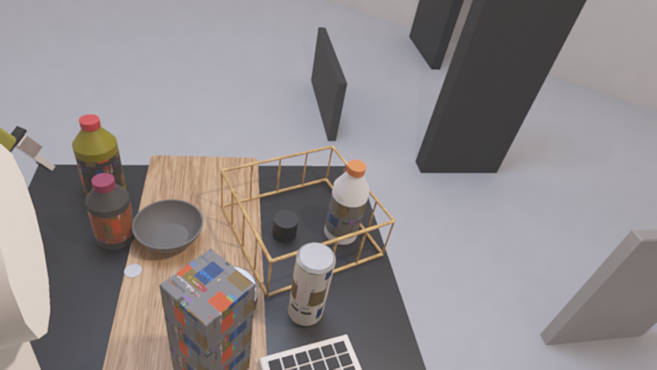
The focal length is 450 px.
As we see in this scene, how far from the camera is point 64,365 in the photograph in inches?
22.75

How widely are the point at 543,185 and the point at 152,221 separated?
1.955m

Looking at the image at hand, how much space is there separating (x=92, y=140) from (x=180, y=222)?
190 millimetres

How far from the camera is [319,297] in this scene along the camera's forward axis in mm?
623

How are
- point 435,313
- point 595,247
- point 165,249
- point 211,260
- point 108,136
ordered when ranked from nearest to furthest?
point 211,260, point 165,249, point 108,136, point 435,313, point 595,247

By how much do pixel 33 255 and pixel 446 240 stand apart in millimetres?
1697

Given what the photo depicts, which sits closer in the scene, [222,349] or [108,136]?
[222,349]

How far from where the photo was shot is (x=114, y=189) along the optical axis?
66.8 centimetres

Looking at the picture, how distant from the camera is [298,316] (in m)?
0.653

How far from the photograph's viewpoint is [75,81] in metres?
2.240

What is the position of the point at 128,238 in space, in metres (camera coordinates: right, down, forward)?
(-0.320, 0.086, 0.722)

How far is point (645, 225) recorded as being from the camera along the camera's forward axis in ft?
6.782

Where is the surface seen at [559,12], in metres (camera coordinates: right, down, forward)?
(0.850, -0.634, 1.657)

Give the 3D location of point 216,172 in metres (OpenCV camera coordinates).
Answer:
(-0.221, -0.025, 0.890)

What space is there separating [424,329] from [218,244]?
961mm

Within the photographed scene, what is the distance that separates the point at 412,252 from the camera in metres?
1.731

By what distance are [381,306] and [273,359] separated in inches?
7.70

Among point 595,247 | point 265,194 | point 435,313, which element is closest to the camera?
point 265,194

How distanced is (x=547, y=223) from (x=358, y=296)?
1.547 metres

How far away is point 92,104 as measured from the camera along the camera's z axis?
2.120 metres

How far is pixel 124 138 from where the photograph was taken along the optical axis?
1.973 metres

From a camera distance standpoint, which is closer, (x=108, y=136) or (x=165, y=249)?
(x=165, y=249)
